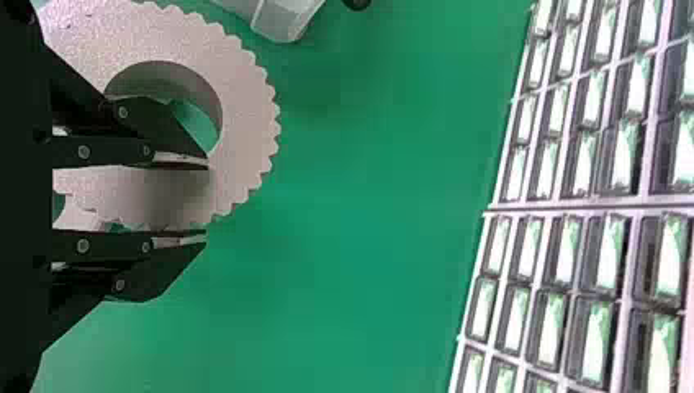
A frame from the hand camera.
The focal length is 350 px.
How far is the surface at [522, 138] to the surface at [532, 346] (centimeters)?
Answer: 25.3 centimeters.
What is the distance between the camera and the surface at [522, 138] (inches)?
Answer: 17.9 inches.
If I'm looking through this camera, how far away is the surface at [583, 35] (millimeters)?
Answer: 430 millimeters.
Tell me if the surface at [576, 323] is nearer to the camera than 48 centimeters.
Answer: Yes.
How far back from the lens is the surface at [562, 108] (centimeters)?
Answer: 41.9 centimeters.
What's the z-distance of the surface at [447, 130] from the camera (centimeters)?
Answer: 45.2 centimeters.
